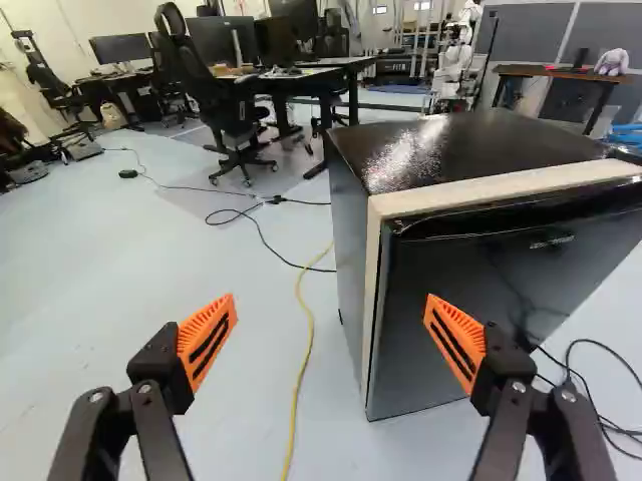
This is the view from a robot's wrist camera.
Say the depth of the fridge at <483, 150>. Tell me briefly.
Depth: 41.3 centimeters.
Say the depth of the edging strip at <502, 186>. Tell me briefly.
Depth: 32.0 centimeters.
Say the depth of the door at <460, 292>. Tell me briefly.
Depth: 36.6 centimeters.
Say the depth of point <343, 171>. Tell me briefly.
Depth: 46.0 centimeters.
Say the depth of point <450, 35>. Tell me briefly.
Depth: 215.4 centimeters.
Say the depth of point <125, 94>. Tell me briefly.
Depth: 421.2 centimeters.
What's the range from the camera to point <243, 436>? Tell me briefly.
Its depth is about 77.8 centimeters.
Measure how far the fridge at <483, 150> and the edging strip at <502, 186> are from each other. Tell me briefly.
Roughly 13.3 centimeters in a straight line.
